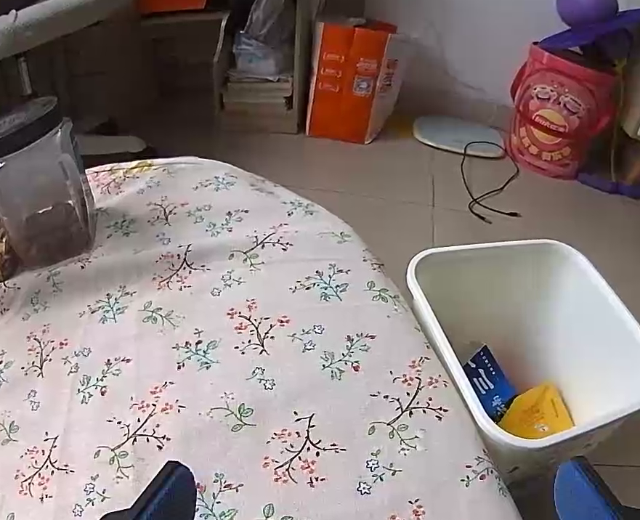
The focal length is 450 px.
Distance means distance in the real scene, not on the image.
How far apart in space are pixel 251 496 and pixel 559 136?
3.828 feet

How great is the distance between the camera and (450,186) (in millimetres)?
1046

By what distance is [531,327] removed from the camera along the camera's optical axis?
0.50 meters

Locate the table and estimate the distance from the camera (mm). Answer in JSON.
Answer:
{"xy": [240, 326], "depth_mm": 361}

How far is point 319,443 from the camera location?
0.28 metres

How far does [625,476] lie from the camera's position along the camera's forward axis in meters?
0.49

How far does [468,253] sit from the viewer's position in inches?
17.30

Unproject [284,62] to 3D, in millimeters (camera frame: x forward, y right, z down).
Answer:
(1128, -107, -536)

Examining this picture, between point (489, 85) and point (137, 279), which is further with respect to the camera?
point (489, 85)

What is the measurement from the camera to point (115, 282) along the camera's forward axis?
0.40 meters

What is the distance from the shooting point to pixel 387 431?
289 mm

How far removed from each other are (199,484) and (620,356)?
41.3 cm

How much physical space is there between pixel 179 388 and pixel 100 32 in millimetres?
1242

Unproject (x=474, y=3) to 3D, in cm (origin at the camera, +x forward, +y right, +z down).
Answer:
(112.6, 42.2, -79.2)

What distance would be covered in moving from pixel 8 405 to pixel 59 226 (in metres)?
0.20

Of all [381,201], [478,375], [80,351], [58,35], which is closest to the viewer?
[80,351]

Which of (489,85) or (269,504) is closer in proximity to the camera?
(269,504)

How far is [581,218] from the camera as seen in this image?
1.00 metres
